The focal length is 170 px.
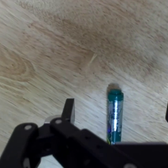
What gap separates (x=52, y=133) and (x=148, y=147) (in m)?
0.058

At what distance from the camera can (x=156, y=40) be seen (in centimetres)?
20.8

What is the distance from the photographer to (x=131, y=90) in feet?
0.721

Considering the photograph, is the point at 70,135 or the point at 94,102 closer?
the point at 70,135

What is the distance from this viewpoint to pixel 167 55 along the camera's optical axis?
0.211 m

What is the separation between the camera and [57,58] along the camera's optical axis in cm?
21.4

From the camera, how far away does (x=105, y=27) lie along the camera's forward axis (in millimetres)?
206

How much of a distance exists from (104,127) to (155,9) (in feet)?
0.526

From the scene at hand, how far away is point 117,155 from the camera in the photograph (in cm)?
7.5

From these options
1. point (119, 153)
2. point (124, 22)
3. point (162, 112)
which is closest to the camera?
point (119, 153)

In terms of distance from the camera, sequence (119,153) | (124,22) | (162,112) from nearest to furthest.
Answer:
(119,153), (124,22), (162,112)

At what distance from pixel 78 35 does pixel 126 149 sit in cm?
15.4

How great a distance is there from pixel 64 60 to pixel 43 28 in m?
0.045

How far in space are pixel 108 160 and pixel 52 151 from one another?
0.055 metres

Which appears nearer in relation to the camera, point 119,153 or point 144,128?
point 119,153

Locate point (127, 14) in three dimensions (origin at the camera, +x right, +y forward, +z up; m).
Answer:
(0.052, 0.203, 0.083)

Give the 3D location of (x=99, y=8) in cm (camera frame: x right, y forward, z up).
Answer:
(1.9, 20.2, 8.9)

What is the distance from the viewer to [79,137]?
91mm

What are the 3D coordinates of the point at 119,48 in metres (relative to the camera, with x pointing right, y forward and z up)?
(0.045, 0.210, 0.043)

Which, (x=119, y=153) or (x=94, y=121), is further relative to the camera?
(x=94, y=121)

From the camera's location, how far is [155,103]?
0.223m

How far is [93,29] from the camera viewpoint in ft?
0.678

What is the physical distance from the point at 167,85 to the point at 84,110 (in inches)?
4.41
